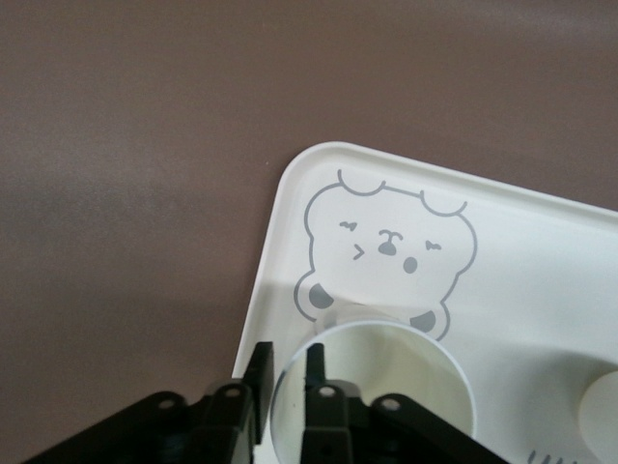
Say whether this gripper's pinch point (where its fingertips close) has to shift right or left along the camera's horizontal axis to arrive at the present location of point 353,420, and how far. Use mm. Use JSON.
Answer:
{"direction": "right", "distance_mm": 23}

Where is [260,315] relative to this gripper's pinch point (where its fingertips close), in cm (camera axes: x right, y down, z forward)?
(-2.0, -1.6, 5.4)

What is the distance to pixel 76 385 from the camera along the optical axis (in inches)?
8.76

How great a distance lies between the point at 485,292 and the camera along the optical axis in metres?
0.221

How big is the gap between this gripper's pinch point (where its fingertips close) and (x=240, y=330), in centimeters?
6.7

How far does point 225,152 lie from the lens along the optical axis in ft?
0.725

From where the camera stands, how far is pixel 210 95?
0.220 metres

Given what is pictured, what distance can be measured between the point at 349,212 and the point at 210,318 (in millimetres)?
103

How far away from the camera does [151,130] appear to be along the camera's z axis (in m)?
0.220

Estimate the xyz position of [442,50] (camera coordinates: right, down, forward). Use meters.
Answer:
(0.078, -0.110, 0.221)

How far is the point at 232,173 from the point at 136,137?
0.061 meters

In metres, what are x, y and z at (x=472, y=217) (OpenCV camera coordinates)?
(0.095, -0.011, 0.220)

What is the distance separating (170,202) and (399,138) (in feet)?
0.462

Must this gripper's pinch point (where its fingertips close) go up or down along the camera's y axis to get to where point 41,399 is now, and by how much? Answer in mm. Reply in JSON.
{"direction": "down", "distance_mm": 36}

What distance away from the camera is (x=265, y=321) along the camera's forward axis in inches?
8.61

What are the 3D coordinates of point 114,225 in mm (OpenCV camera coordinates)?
(-117, -6, 221)

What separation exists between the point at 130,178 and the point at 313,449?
192 millimetres

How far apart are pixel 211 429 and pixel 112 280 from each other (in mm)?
161

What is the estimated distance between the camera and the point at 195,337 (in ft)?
0.730

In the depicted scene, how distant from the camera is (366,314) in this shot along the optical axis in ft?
0.691

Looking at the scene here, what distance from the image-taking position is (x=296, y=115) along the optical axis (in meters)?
0.221

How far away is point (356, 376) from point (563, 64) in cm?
22.1
